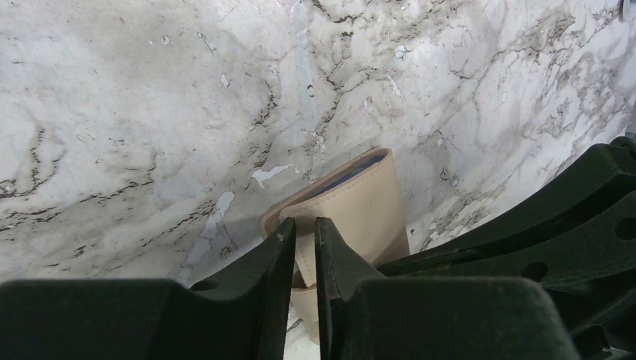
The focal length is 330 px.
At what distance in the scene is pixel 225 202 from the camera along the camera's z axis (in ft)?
0.459

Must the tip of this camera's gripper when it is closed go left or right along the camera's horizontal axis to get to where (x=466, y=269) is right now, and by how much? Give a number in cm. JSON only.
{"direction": "right", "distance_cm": 7.2}

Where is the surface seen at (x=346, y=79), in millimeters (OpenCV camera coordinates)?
(12, -51, 158)

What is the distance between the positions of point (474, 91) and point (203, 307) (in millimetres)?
238

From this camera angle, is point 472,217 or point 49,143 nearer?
point 49,143

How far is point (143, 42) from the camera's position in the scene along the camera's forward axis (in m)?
0.105

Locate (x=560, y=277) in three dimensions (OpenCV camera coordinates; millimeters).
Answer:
(86, 33, 115)

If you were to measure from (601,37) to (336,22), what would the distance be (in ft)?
1.160

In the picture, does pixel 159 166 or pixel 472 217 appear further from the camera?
pixel 472 217

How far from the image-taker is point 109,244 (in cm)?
11.7

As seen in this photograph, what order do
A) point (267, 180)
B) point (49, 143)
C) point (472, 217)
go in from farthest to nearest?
point (472, 217), point (267, 180), point (49, 143)

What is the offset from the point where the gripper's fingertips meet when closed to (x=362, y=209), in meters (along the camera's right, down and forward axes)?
(0.028, -0.006, 0.016)

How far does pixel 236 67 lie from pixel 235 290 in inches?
3.54

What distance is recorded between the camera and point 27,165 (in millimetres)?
97

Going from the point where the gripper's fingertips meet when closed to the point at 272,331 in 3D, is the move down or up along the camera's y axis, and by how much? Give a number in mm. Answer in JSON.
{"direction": "down", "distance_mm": 17}

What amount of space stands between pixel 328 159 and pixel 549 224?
10.1 centimetres

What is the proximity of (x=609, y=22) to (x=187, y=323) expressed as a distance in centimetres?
47.2

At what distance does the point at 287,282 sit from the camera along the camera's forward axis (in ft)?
0.387

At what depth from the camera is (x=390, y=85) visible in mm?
177

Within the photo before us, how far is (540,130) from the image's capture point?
317mm

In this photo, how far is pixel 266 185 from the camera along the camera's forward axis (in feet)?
0.492

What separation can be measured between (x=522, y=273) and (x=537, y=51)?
0.222 metres

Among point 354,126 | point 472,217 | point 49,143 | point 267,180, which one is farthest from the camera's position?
point 472,217

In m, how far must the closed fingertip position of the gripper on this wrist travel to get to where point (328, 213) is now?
0.013

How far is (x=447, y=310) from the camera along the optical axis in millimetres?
32

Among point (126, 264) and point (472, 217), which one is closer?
point (126, 264)

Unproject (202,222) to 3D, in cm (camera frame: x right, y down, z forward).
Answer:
(-5.0, 1.6, 13.6)
